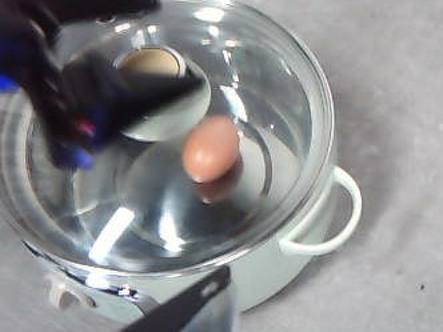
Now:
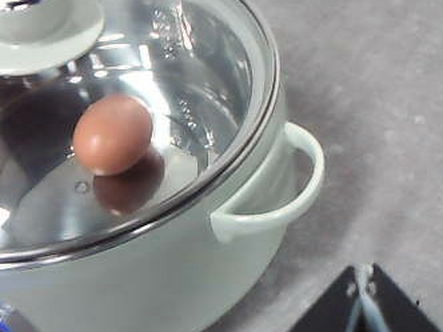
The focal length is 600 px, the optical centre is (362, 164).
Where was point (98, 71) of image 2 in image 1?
hidden
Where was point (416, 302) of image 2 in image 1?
[422, 286]
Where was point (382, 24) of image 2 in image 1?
[422, 28]
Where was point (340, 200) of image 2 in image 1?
[372, 196]
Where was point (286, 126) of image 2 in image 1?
[335, 170]
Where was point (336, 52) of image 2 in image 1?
[380, 55]
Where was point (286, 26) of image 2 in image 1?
[339, 24]
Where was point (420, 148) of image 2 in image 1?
[441, 155]
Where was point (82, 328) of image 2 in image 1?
hidden
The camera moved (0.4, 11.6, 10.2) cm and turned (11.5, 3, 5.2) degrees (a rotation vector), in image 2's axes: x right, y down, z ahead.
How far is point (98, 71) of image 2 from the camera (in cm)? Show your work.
Match in image 1: hidden, so can't triangulate
Depth by eye: about 40.2 cm
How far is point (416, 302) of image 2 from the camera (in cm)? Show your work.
Match in image 1: (422, 286)
Lens distortion: small
Without the rotation = (422, 286) rotated by (-11.5, -3, -5.2) degrees = (410, 413)
Disparity in y = 413 - 302 = 111 px
Pixels from centre = 413 - 164 = 249 px
Depth = (focal length * move down - pixels from centre * move ahead) / disparity = (600 * 11.6 - 249 * 10.2) / 111 = (6960 - 2539.8) / 111 = 4420.2 / 111 = 39.8 cm
